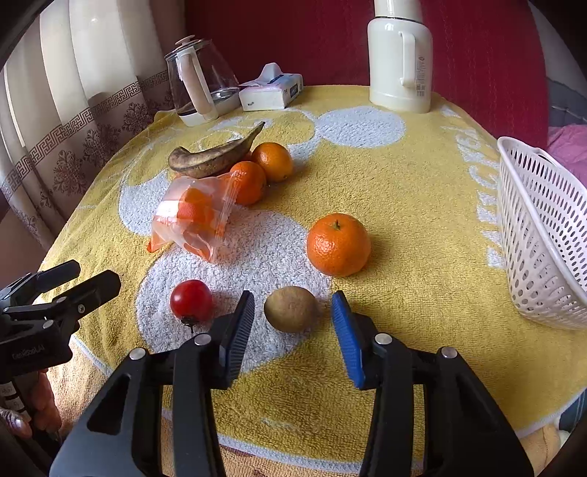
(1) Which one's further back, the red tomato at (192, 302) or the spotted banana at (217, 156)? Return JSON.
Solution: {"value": "spotted banana"}
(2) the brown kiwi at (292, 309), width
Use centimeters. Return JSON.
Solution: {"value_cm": 3.0}
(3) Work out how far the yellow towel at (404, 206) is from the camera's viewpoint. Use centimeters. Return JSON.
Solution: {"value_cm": 17.4}
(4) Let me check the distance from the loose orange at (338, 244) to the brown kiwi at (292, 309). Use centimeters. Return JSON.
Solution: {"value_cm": 4.4}
